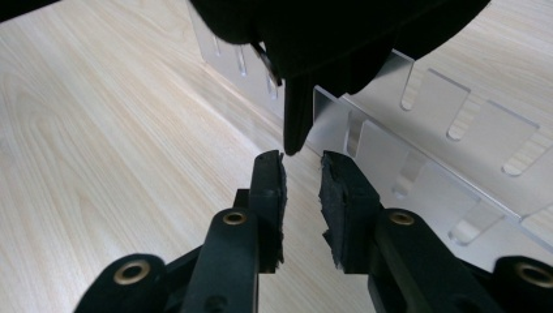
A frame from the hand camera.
pixel [342, 279] distance from viewpoint:
18 cm
further back: pixel [549, 162] or pixel [180, 275]:
pixel [549, 162]
pixel [487, 95] camera depth:
26 cm
range pixel [180, 275] to pixel [342, 279]:
14 cm
pixel [16, 116] camera range:
26 cm
pixel [196, 21] observed depth:
25 cm
pixel [432, 148] depth estimate:
21 cm
